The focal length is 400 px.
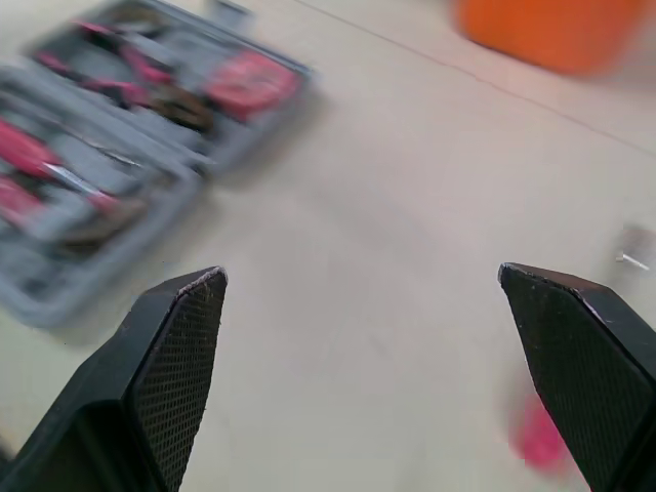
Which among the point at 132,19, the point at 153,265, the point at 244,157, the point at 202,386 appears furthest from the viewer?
the point at 132,19

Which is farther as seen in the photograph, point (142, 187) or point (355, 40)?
point (355, 40)

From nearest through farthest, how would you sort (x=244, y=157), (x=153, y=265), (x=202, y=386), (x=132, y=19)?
(x=202, y=386), (x=153, y=265), (x=244, y=157), (x=132, y=19)

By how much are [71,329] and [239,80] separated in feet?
0.641

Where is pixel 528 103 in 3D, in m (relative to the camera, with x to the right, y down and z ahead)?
(0.158, -0.114, 0.317)

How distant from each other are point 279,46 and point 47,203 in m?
0.216

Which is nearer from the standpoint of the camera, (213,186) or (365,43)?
(213,186)

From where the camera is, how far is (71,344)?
0.199m

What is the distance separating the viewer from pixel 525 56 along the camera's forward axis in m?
0.335

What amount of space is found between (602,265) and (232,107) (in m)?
0.256

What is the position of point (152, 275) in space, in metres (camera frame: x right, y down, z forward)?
(-0.097, 0.015, 0.219)

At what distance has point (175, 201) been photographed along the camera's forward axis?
0.763 feet

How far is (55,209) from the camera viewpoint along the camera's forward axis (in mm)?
230

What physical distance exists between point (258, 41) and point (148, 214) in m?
0.174

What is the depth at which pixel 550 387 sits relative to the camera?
0.258 feet

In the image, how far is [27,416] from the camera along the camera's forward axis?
0.595ft

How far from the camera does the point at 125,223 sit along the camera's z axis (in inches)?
8.85

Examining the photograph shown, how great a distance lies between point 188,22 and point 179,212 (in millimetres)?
201

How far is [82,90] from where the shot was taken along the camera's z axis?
28.2 centimetres

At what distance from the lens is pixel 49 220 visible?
225 millimetres

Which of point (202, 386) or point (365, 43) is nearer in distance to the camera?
point (202, 386)

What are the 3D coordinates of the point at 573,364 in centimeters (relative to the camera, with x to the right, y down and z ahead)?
(4.3, 2.1, 7.1)
